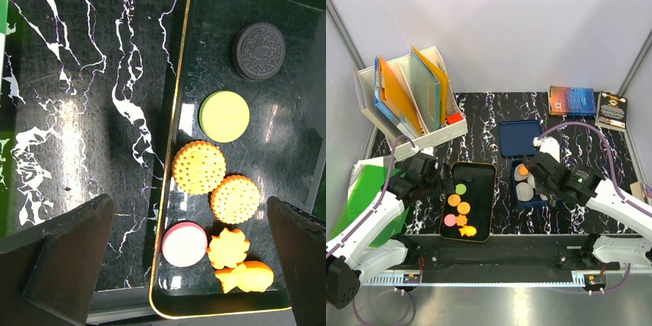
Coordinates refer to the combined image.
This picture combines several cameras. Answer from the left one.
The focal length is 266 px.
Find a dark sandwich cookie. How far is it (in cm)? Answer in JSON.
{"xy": [259, 51], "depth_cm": 21.7}
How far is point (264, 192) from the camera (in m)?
0.268
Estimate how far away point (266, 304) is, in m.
0.289
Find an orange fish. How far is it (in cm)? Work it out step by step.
Pixel: (246, 276)
Opposite edges: (216, 277), (273, 276)
Size in the image = √((273 - 216)² + (277 - 276)²) = 57 px
Actual size ≈ 6.2 cm
Distance = focal length × actual size / size in the image = 266 × 6.2 / 57 = 28.9 cm
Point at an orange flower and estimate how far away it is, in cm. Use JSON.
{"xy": [228, 248], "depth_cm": 25.7}
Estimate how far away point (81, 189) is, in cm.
22.8
